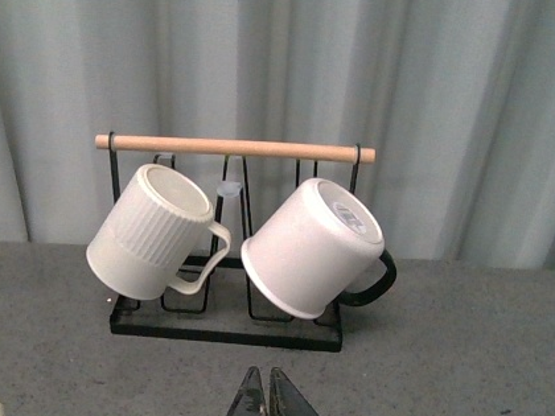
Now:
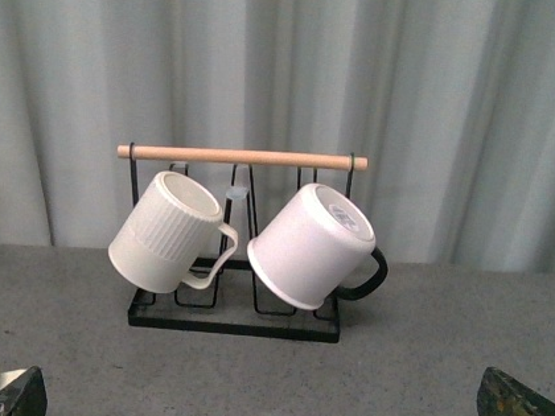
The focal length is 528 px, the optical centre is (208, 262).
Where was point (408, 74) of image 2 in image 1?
[418, 54]
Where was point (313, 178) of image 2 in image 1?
[314, 170]
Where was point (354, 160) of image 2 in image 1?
[360, 152]
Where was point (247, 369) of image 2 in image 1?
[241, 383]
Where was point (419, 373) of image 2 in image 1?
[430, 386]
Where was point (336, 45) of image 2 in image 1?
[339, 21]
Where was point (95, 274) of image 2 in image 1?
[75, 273]
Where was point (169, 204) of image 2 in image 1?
[153, 202]
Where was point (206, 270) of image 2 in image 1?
[197, 270]
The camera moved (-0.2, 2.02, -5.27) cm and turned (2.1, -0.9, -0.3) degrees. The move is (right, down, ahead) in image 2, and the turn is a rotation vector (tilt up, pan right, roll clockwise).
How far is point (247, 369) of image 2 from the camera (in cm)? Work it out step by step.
Match in image 1: (241, 383)
Lens distortion: small
Without the rotation = (241, 383) rotated by (-2.1, 0.9, 0.3) degrees = (249, 404)
Shift in y = 404 − 369 = 35 px
Pixels from centre = 404 − 262 = 142 px
Depth = (focal length × move down − pixels from centre × move ahead) ÷ shift = (528 × 2.02 − 142 × (-5.27)) ÷ 35 = (1066.56 − (-748.34)) ÷ 35 = 1814.9 ÷ 35 = 51.9 cm
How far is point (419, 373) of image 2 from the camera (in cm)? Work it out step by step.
Match in image 1: (430, 386)
Lens distortion: small
Without the rotation = (430, 386) rotated by (-2.1, 0.9, 0.3) degrees = (441, 409)
Shift in y = 409 − 373 = 36 px
Pixels from centre = 409 − 262 = 147 px
Depth = (focal length × move down − pixels from centre × move ahead) ÷ shift = (528 × 2.02 − 147 × (-5.27)) ÷ 36 = (1066.56 − (-774.69)) ÷ 36 = 1841.25 ÷ 36 = 51.1 cm
